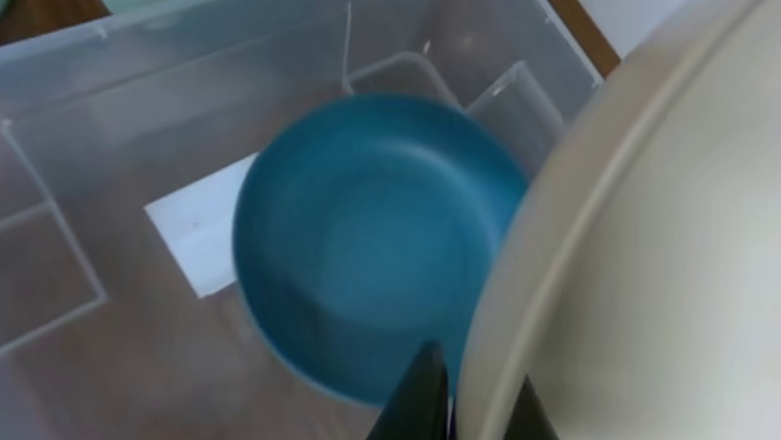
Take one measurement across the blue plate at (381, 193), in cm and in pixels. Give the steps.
True size ≈ 19.3 cm
Edges: (314, 381), (416, 99)
Size in pixels = √((416 − 314)² + (381 − 99)²) = 300 px
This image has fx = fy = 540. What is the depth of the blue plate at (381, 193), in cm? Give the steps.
Depth = focal length × true size / size in pixels = 540 × 19.3 / 300 = 34.7 cm
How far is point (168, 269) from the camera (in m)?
0.337
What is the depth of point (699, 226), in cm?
11.4
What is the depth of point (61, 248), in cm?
32.1
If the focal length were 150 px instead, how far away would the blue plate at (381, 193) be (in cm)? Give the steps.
Depth = focal length × true size / size in pixels = 150 × 19.3 / 300 = 9.7 cm
